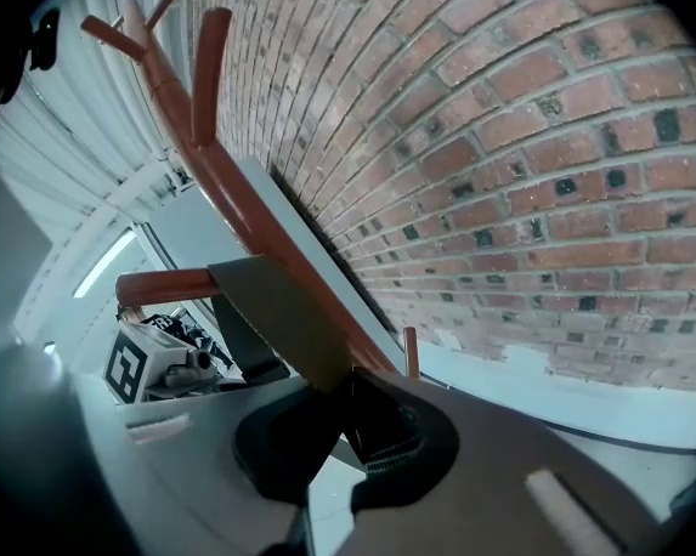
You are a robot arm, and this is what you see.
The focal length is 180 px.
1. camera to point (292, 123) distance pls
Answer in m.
0.460
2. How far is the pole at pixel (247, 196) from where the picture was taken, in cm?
11.1
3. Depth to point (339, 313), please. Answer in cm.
14.2
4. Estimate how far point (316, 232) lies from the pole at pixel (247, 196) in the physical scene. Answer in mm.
780
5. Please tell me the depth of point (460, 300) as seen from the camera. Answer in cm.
47.4
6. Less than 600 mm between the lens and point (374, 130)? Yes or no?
Yes.
